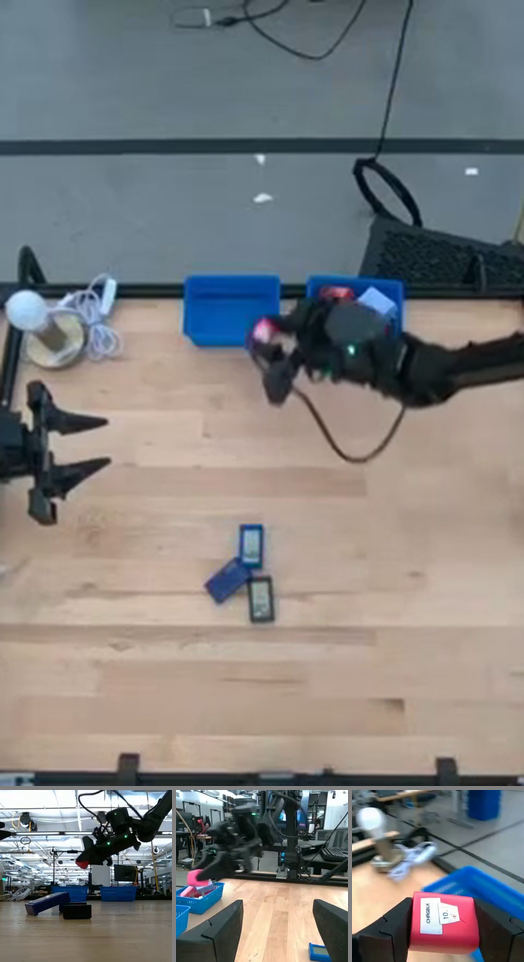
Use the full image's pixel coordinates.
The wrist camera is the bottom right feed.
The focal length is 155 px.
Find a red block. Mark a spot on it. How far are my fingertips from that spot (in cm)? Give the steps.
Where the fingertips would meet: pixel (440, 903), depth ≈ 10.9 cm
Red block: pixel (443, 922), depth ≈ 8.4 cm
Forward = object depth - fingertip depth = 8.4 - 10.9 = -2.5 cm
Right of the fingertips ≈ 0.0 cm
Down from the fingertips ≈ 0.6 cm
Total distance = sqrt(forward^2 + right^2 + down^2) = sqrt((-2.5)^2 + 0.0^2 + 0.6^2) = 2.6 cm
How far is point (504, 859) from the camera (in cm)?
179.1
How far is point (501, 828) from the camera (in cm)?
245.1
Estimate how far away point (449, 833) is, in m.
2.545
